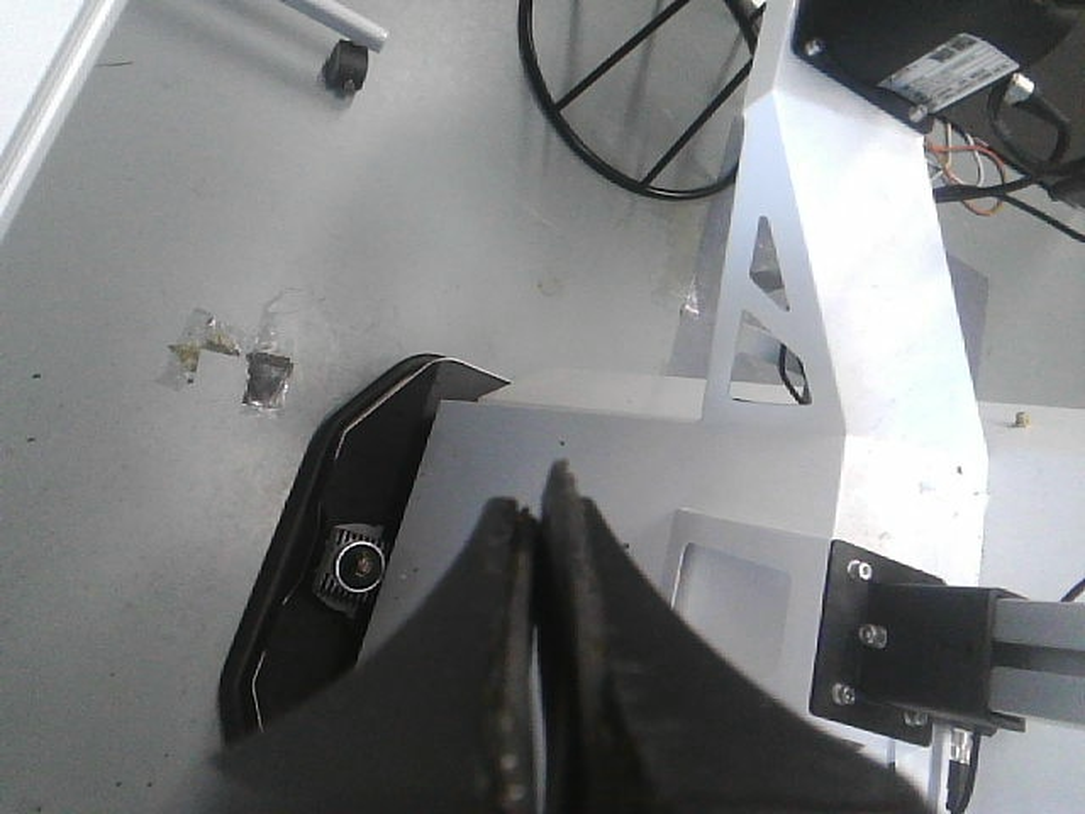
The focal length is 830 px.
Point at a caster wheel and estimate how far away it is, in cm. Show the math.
Location: (348, 63)
Edge pixels: (334, 91), (357, 46)
Span in pixels = √((357 - 334)² + (91 - 46)²) = 51 px
Physical span ≈ 6.7 cm
Depth = focal length · physical span / span in pixels = 830 · 6.7 / 51 = 109.0 cm
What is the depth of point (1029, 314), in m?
1.777
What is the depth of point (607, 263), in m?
1.299
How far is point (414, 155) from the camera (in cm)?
117.7
